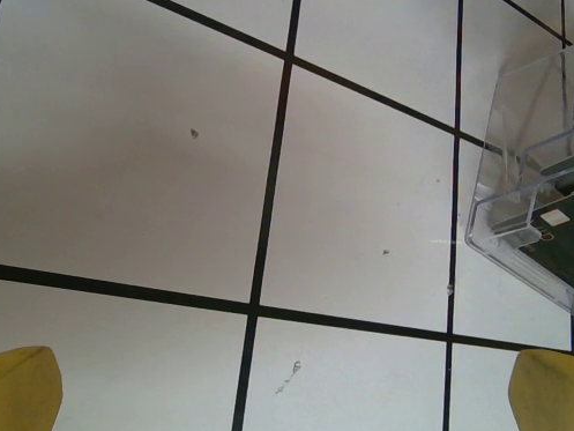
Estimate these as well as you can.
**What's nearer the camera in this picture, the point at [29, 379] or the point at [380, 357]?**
The point at [29, 379]

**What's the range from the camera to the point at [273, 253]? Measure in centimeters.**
16.7 centimetres

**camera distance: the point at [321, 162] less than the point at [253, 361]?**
No

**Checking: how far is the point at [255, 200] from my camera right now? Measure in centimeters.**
16.6 centimetres

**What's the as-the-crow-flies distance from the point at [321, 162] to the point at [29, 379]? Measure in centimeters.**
12.9 centimetres

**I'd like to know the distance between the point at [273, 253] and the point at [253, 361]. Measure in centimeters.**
3.8 centimetres

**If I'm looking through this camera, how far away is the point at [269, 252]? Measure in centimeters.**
16.6 centimetres

